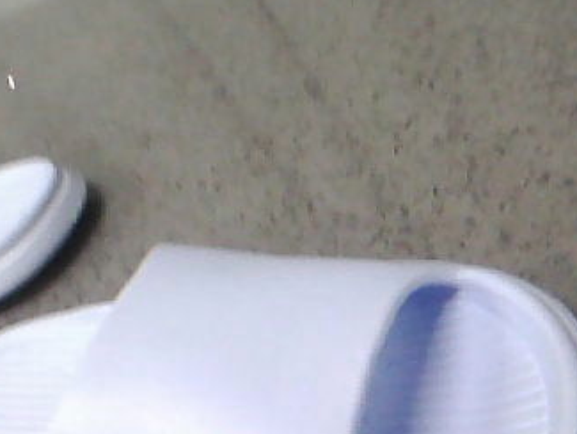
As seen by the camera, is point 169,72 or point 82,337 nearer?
point 82,337

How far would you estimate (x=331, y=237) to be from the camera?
11.91 inches

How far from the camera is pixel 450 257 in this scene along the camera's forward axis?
266 mm

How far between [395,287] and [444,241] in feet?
0.197

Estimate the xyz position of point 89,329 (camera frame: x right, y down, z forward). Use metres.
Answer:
(-0.069, 0.039, 0.303)

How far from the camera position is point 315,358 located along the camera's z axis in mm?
203

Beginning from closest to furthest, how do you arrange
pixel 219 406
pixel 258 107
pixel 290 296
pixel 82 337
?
pixel 219 406 < pixel 290 296 < pixel 82 337 < pixel 258 107

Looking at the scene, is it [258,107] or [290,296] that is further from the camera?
[258,107]

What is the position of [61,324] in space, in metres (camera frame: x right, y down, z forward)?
(-0.081, 0.039, 0.314)

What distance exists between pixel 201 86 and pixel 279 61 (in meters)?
0.046

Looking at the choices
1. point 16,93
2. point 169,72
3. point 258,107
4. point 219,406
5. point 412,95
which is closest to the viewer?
point 219,406

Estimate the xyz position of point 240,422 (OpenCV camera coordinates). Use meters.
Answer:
(-0.011, 0.047, 0.197)

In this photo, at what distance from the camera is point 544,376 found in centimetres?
19.2

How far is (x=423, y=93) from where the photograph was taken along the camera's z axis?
13.04 inches

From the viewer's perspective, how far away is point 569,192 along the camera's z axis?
0.846ft

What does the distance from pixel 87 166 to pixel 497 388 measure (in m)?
0.288

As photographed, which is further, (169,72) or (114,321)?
(169,72)

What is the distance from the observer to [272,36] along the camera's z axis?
43.1 cm

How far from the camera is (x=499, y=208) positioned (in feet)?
0.880

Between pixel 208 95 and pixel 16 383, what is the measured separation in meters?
0.175

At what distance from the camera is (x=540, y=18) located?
32.3 cm

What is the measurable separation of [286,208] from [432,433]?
0.136 metres

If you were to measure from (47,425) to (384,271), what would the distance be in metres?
0.130
